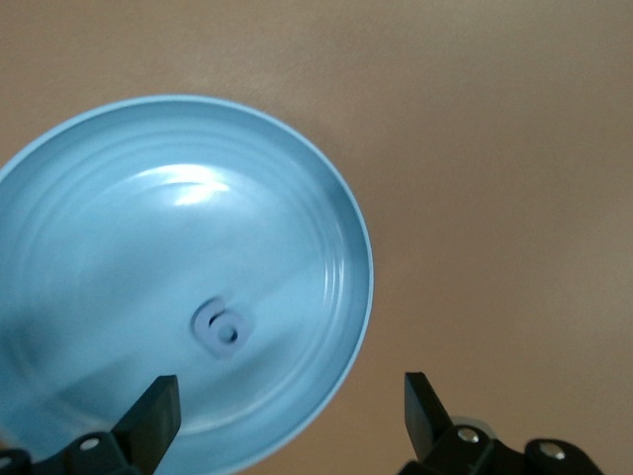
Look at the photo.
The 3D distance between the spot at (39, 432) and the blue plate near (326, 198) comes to 180 millimeters.
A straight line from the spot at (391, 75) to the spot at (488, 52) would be 86 millimeters long.
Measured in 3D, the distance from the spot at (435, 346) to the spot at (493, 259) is 82 millimeters.
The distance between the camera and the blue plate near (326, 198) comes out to 220 millimeters.
